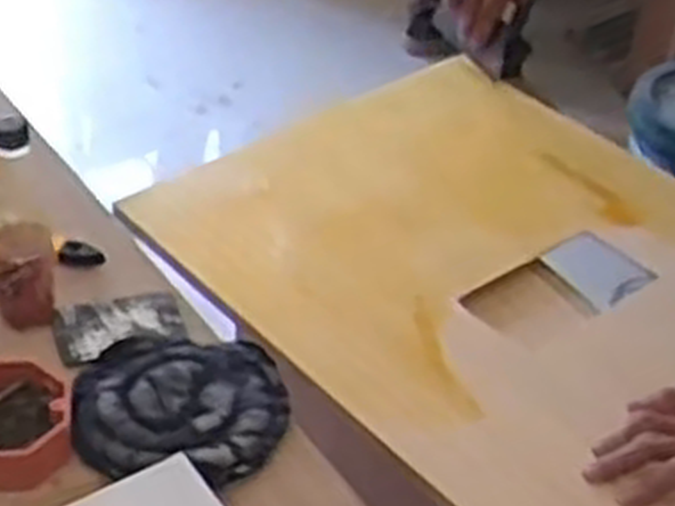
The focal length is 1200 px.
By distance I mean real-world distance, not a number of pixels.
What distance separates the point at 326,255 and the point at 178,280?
0.155m

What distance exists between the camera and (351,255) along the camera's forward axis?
1213 millimetres

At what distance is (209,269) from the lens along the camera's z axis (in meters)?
1.183

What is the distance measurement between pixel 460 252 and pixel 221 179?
26.1 centimetres

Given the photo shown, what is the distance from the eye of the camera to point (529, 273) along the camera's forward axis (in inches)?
47.75

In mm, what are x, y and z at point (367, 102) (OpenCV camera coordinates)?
(33, -177, 1435)

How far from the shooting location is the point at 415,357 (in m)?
1.112

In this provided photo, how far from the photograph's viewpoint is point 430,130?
4.594ft

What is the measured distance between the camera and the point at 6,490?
89.9 centimetres

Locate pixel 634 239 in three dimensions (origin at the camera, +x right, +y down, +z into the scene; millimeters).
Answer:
(285, -14, 1243)

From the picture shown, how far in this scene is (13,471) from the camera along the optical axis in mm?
906

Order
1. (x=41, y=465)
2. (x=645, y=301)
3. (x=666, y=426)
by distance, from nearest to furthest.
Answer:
(x=41, y=465), (x=666, y=426), (x=645, y=301)

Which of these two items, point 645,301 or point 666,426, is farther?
point 645,301

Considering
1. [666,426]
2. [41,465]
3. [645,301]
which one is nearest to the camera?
[41,465]

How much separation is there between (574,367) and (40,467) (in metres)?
0.486

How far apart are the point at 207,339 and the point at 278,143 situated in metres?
0.368

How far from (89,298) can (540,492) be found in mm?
416

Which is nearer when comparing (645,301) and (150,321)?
(150,321)

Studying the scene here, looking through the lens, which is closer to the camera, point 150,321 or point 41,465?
point 41,465

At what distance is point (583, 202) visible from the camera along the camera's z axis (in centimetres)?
129.2

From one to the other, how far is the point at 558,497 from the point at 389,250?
0.311 metres

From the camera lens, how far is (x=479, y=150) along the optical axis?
4.490 ft

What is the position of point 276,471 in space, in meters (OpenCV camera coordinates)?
(-0.048, 0.169, 0.938)
